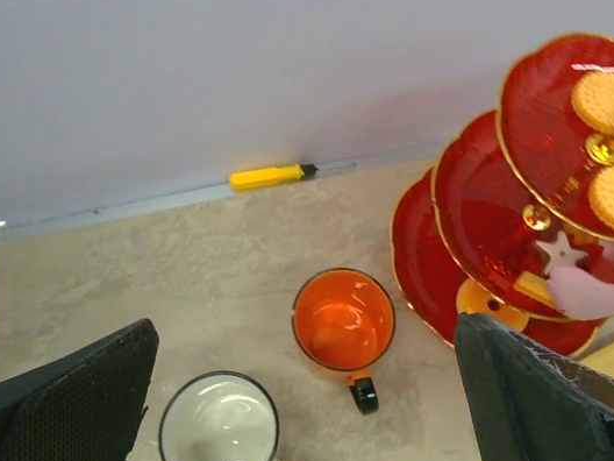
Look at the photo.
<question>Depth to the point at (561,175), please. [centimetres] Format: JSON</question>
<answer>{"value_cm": 30.8}</answer>
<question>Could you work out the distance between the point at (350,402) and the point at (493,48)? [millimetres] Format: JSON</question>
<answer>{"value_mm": 382}</answer>
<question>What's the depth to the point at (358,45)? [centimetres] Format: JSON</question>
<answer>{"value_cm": 46.2}</answer>
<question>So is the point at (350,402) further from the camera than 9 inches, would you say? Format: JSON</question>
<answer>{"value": true}</answer>
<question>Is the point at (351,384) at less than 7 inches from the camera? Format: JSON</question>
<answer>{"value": false}</answer>
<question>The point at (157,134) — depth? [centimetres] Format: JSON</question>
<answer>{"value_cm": 50.4}</answer>
